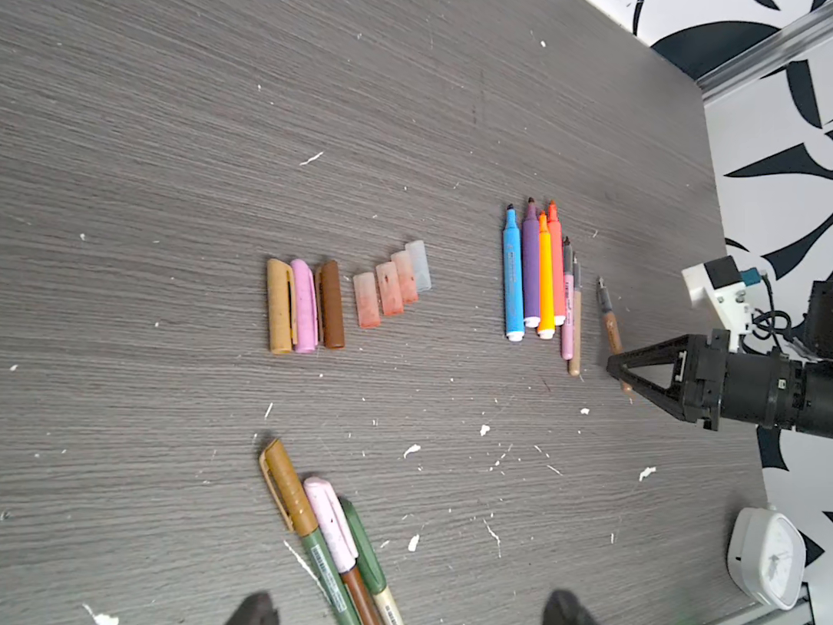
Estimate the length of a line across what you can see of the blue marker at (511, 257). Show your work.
Physical span: about 12.3 cm
Edges: (510, 204), (515, 341)
Span in pixels = sqrt((515 - 510)^2 + (341 - 204)^2) = 137 px
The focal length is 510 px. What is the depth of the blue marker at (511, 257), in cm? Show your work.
Distance = focal length * physical span / span in pixels = 510 * 12.3 / 137 = 45.8 cm
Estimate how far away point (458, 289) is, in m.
0.441
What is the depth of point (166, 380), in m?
0.296
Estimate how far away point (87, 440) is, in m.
0.269
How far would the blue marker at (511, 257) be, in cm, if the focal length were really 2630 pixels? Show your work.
Distance = focal length * physical span / span in pixels = 2630 * 12.3 / 137 = 236.1 cm
